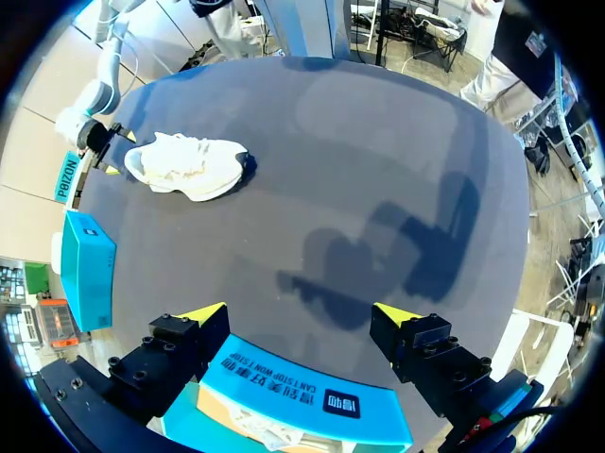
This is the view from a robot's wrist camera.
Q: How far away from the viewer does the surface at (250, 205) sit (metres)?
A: Around 0.333 metres
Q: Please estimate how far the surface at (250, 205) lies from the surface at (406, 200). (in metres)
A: Around 0.260 metres
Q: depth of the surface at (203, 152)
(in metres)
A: Around 0.312 metres
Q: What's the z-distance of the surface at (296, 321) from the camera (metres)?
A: Around 0.295 metres
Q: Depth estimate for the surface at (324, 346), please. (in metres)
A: Around 0.282 metres
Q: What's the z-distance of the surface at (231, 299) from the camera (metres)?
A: Around 0.319 metres
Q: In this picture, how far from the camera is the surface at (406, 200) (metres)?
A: Around 0.287 metres
